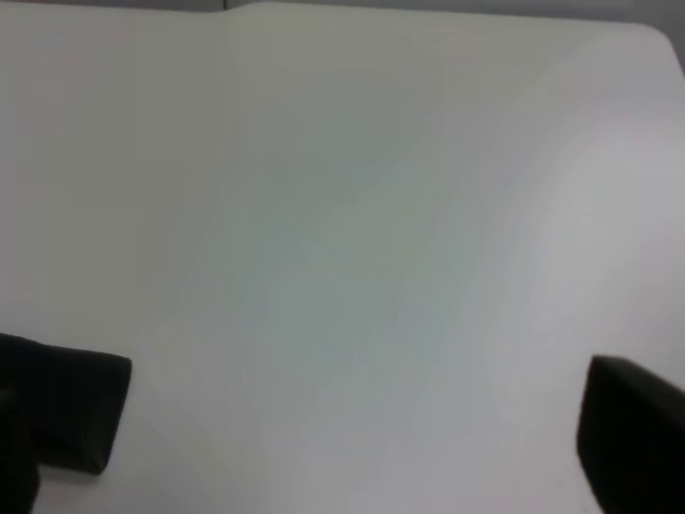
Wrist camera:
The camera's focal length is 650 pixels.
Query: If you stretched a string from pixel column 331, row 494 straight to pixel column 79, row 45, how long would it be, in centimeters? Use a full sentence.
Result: The estimated distance from pixel column 79, row 45 to pixel column 331, row 494 is 44.4 cm.
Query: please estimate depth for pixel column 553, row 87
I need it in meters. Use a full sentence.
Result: Pixel column 553, row 87 appears at a camera distance of 0.539 m.
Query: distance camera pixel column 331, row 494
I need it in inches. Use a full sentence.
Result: Seen from the camera, pixel column 331, row 494 lies at a depth of 14.1 in.
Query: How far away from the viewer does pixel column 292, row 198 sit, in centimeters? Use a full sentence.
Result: The distance from the camera to pixel column 292, row 198 is 47.5 cm.
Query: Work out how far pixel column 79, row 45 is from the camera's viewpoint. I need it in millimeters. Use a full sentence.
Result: Looking through the camera, pixel column 79, row 45 is about 574 mm away.
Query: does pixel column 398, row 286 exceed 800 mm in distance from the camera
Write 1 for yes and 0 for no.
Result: 0
